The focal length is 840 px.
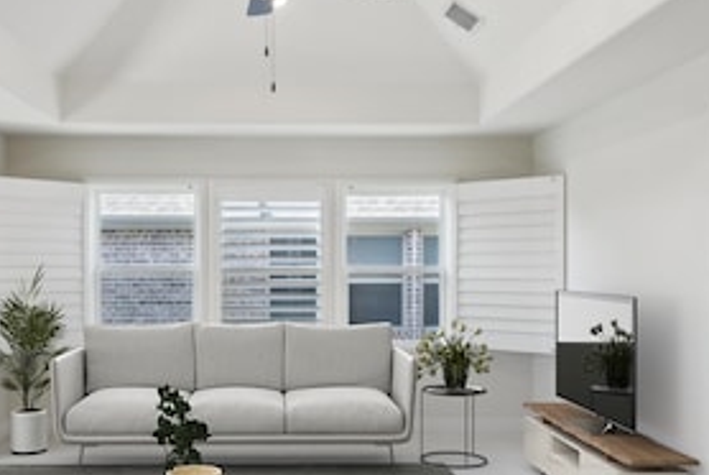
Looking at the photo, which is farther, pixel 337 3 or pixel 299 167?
pixel 299 167

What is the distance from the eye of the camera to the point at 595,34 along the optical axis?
13.6 feet

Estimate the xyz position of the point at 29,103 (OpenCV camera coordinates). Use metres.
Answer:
(-2.16, -0.89, 5.41)

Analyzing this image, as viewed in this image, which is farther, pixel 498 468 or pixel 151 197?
pixel 151 197

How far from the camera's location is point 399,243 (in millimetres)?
7333

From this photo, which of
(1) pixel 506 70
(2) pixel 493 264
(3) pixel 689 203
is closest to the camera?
(3) pixel 689 203

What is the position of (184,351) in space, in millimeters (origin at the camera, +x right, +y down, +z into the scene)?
(-1294, 859, 6235)

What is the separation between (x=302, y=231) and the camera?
7205 millimetres

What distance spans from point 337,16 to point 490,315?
267cm

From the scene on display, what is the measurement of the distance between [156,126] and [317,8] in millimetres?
1540

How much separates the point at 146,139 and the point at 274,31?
1697mm

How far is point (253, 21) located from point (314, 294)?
2434mm

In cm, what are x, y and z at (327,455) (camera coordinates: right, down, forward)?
(-21, 159, 607)

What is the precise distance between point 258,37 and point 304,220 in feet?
5.85

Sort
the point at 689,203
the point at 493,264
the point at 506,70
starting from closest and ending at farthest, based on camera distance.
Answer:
1. the point at 689,203
2. the point at 506,70
3. the point at 493,264

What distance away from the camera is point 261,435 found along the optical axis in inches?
219

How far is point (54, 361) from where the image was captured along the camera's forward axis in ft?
18.1

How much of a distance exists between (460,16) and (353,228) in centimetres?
233

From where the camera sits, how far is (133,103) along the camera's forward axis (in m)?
6.20

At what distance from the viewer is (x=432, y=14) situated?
5.83 meters

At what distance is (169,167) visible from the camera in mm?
7039

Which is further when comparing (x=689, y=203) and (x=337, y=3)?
(x=337, y=3)

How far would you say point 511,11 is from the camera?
499cm
